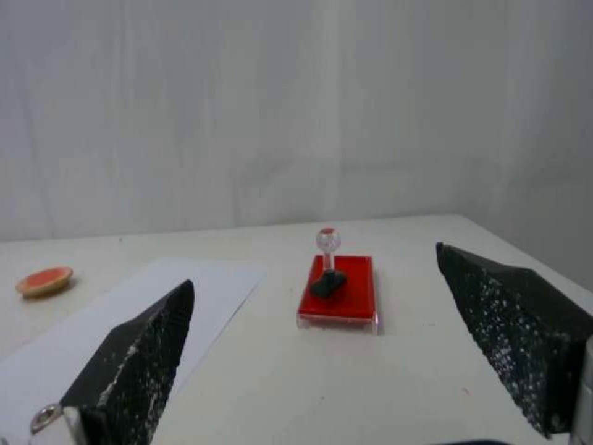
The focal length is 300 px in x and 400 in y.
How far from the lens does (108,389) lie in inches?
2.76

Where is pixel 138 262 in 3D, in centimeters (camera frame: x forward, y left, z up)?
(51.2, 27.3, -4.9)

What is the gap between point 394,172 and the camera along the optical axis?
0.616 meters

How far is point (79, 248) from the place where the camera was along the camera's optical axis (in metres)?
0.585

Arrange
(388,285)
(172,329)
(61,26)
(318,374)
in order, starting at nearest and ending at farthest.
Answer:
(172,329)
(318,374)
(388,285)
(61,26)

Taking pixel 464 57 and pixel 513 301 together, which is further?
pixel 464 57

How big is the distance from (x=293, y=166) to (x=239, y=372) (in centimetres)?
38.0

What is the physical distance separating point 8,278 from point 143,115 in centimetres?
29.7

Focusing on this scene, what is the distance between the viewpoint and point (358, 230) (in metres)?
0.582

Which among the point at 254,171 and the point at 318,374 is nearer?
the point at 318,374

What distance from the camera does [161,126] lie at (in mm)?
585

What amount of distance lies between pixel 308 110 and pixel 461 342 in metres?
0.407

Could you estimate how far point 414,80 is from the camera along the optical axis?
1.892 feet

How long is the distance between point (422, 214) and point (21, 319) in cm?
67.9

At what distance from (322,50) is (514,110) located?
1.286ft

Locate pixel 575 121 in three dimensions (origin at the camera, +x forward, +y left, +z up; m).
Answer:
(0.589, -0.552, 0.153)

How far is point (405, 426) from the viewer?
230 mm

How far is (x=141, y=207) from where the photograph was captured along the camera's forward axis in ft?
2.036

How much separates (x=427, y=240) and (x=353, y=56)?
0.290 m

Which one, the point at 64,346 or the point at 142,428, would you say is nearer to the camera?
the point at 142,428

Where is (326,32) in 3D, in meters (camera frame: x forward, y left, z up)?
(0.555, -0.054, 0.267)

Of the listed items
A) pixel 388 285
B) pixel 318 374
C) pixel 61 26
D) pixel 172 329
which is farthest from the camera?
pixel 61 26

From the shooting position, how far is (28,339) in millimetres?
344
